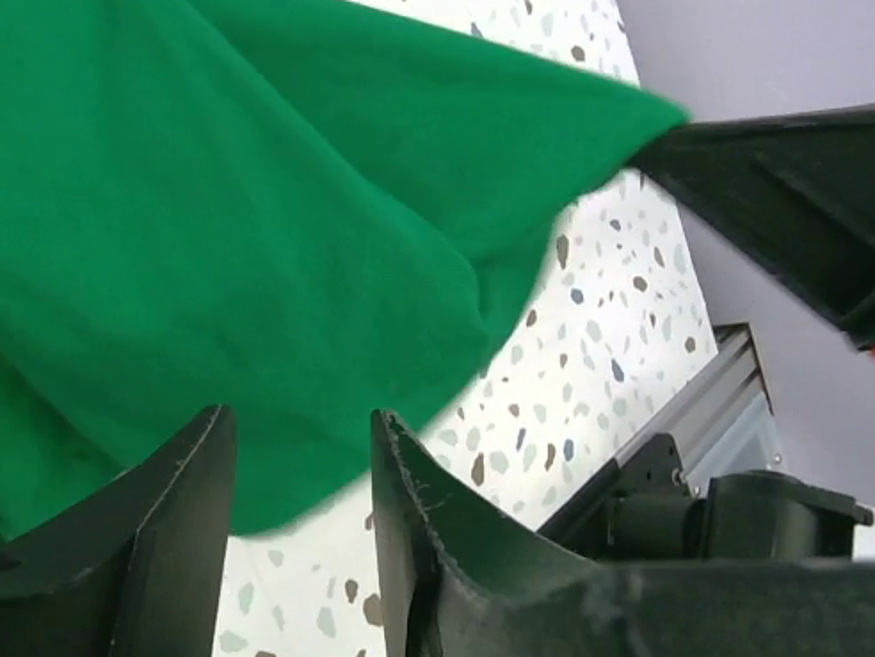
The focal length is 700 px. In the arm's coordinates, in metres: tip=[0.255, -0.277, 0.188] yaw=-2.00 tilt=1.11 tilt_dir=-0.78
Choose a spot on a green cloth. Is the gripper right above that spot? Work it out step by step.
Green cloth: pixel (91, 189)
Where the gripper would land: (117, 420)
Error right in the picture ~ -0.020 m
Error up in the picture ~ 0.073 m
Picture right, in the arm's axes = (cos(yaw), sin(yaw)) = (cos(-2.00), sin(-2.00)) = (-0.416, -0.909)
Picture up, in the arm's axes = (-sin(yaw), cos(yaw)) = (0.909, -0.416)
Move = error right * picture right + error up * picture up = -0.020 * (-0.416, -0.909) + 0.073 * (0.909, -0.416) = (0.075, -0.012) m
Target = tip + move = (0.255, -0.277) + (0.075, -0.012) = (0.330, -0.289) m
Length of the move = sqrt(0.075**2 + (-0.012)**2) = 0.076 m
Lined up (within 0.02 m)? 0.076 >= 0.02, so no
